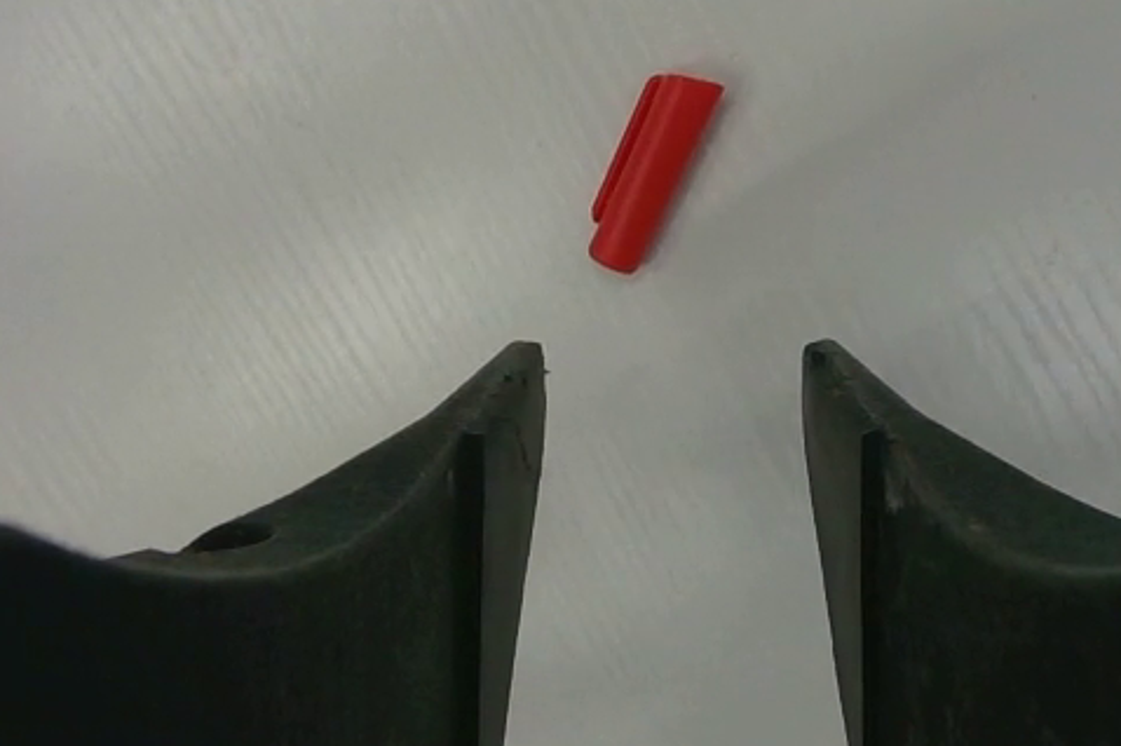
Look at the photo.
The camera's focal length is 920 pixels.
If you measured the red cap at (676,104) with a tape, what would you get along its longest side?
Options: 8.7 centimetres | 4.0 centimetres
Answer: 4.0 centimetres
